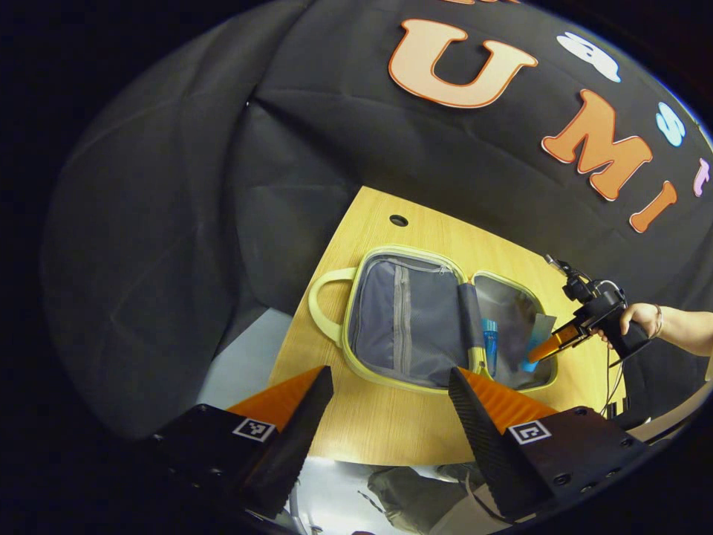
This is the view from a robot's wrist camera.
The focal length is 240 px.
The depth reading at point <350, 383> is 32.4 centimeters.
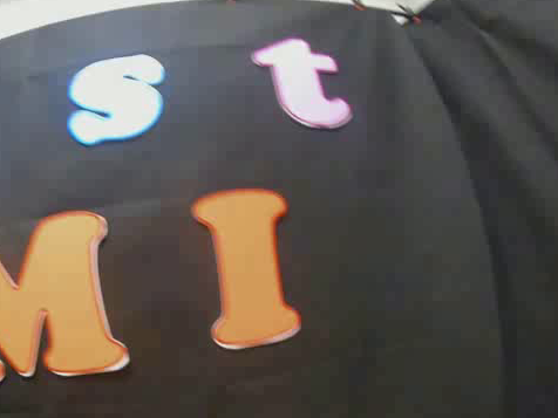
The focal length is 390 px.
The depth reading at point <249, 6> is 79.9 centimeters.
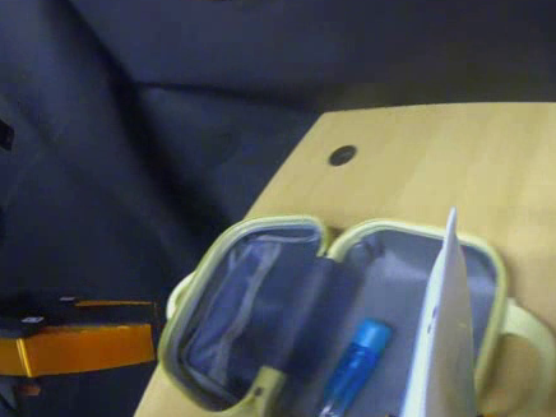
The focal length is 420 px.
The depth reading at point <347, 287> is 48.4 centimeters.
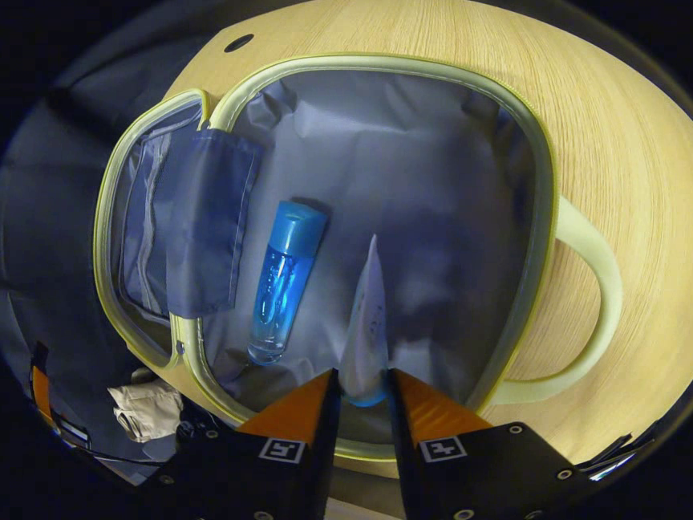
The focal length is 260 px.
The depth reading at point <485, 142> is 14.7 centimeters.
